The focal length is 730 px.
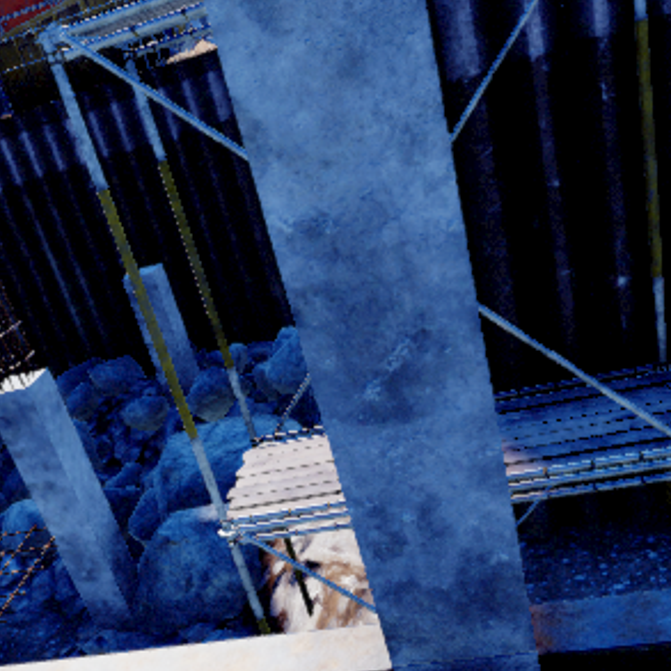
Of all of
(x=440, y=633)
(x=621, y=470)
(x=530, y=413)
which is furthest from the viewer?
(x=530, y=413)

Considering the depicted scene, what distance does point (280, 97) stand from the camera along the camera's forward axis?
2303 millimetres

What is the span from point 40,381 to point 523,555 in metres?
5.96

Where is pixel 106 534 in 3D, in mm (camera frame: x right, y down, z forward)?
(-3075, 2693, 9338)

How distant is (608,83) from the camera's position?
6394mm

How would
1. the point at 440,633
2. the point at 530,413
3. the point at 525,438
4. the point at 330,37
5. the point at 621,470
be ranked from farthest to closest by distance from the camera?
the point at 530,413
the point at 525,438
the point at 621,470
the point at 440,633
the point at 330,37

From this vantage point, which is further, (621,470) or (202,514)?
(202,514)

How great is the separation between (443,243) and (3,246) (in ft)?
50.3

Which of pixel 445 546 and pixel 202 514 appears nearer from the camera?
pixel 445 546

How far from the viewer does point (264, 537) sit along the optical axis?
6221mm

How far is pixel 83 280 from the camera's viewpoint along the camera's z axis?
1582cm

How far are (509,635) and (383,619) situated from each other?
514 millimetres

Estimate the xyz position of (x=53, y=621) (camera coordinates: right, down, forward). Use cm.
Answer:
(-445, 453, 1077)

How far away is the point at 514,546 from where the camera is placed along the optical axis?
278 centimetres

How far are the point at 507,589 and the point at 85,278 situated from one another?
1450 centimetres

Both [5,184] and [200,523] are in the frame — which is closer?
[200,523]

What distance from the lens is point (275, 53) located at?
226cm

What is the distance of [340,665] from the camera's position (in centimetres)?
331

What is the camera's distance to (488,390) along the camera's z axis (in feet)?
8.45

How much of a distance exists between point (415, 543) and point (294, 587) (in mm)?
6395

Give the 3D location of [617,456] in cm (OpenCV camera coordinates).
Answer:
(215, 97, 573)

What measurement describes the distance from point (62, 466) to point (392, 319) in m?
7.36

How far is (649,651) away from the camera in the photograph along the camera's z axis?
324 cm
